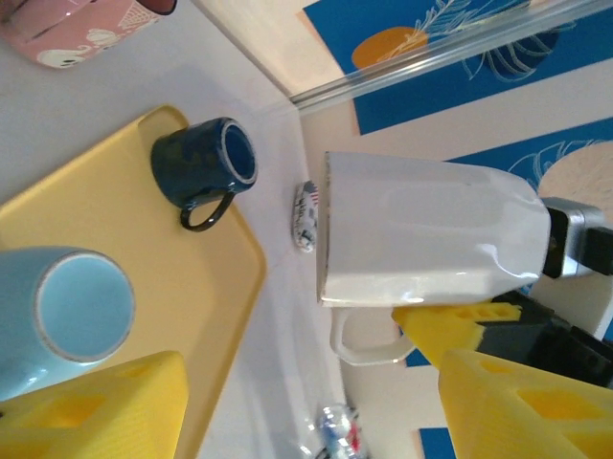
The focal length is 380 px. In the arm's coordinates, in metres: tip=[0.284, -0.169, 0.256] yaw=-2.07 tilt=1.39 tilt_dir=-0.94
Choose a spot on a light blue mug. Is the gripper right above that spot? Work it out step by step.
Light blue mug: at (67, 298)
Going straight down, the gripper lands: left of the picture
Offset right in the picture: about 0.015 m
Offset up in the picture: about 0.055 m
Picture right, in the arm's axes = (cos(yaw), sin(yaw)) = (cos(-2.07), sin(-2.07)) = (-0.479, -0.878)
Picture up, in the arm's axes = (-sin(yaw), cos(yaw)) = (0.878, -0.479)
Move = offset right * picture right + offset up * picture up = 0.015 * (-0.479, -0.878) + 0.055 * (0.878, -0.479) = (0.041, -0.040) m
New position = tip + move = (0.284, -0.169) + (0.041, -0.040) = (0.325, -0.209) m
Length of the move = sqrt(0.041^2 + (-0.040)^2) = 0.057 m
Lined up (within 0.02 m)? 0.057 >= 0.02, so no
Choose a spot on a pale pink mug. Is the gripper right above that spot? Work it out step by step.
Pale pink mug: at (58, 33)
Going straight down, the gripper lands: left of the picture
Offset right in the picture: about -0.044 m (measured parallel to the ground, though from here the point appears right of the landing spot)
Offset up in the picture: about 0.250 m
Picture right, in the arm's axes = (cos(yaw), sin(yaw)) = (cos(-2.07), sin(-2.07)) = (-0.479, -0.878)
Picture up, in the arm's axes = (-sin(yaw), cos(yaw)) = (0.878, -0.479)
Move = offset right * picture right + offset up * picture up = -0.044 * (-0.479, -0.878) + 0.250 * (0.878, -0.479) = (0.241, -0.081) m
New position = tip + move = (0.284, -0.169) + (0.241, -0.081) = (0.525, -0.250) m
Length of the move = sqrt(0.241^2 + (-0.081)^2) = 0.254 m
Lined up (within 0.02 m)? 0.254 >= 0.02, so no
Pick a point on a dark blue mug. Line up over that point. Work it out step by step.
Dark blue mug: at (203, 164)
Going straight down, the gripper lands: left of the picture
Offset right in the picture: about 0.109 m
Offset up in the picture: about 0.253 m
Picture right, in the arm's axes = (cos(yaw), sin(yaw)) = (cos(-2.07), sin(-2.07)) = (-0.479, -0.878)
Picture up, in the arm's axes = (-sin(yaw), cos(yaw)) = (0.878, -0.479)
Move = offset right * picture right + offset up * picture up = 0.109 * (-0.479, -0.878) + 0.253 * (0.878, -0.479) = (0.170, -0.217) m
New position = tip + move = (0.284, -0.169) + (0.170, -0.217) = (0.454, -0.386) m
Length of the move = sqrt(0.170^2 + (-0.217)^2) = 0.276 m
Lined up already (within 0.02 m)? 0.276 >= 0.02, so no
